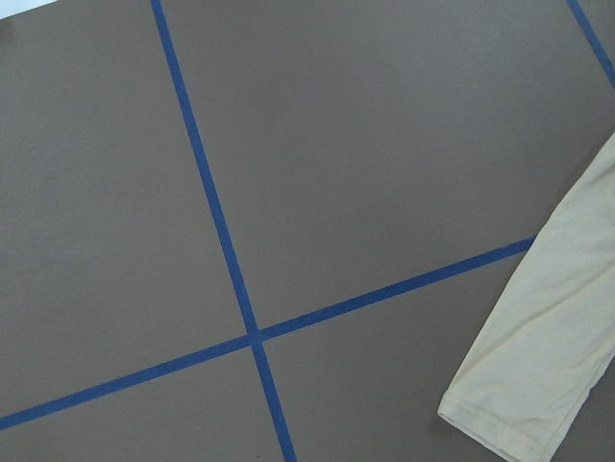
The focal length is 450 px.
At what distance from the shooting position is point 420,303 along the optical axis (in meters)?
0.390

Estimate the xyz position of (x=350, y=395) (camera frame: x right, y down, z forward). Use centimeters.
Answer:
(3.6, 13.6, 37.6)

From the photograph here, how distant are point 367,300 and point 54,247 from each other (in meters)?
0.291

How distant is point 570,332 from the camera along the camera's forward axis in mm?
376

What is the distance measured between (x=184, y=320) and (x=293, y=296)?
98 millimetres

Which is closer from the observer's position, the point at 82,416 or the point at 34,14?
the point at 82,416

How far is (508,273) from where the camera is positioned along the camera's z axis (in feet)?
1.287

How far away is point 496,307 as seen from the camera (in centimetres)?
38.5

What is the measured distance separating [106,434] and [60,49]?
0.377 meters

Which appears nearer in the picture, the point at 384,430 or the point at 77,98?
the point at 384,430

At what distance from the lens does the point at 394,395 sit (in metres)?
0.375

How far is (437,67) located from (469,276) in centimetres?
20.5

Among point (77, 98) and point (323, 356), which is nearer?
point (323, 356)

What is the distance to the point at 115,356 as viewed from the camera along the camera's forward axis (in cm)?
39.0

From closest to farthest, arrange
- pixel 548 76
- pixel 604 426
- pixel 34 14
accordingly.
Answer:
pixel 604 426 < pixel 548 76 < pixel 34 14

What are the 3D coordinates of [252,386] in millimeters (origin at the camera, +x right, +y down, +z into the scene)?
(-47, 130, 381)

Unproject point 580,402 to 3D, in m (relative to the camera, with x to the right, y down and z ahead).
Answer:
(0.224, 0.138, 0.365)

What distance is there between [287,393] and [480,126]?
0.985 ft

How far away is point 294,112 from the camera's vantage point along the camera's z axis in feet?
1.419

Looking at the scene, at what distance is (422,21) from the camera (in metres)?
0.448

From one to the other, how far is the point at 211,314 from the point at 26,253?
0.605 ft

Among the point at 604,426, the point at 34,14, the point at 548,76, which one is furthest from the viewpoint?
the point at 34,14

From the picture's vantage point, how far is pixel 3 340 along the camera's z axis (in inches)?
15.62
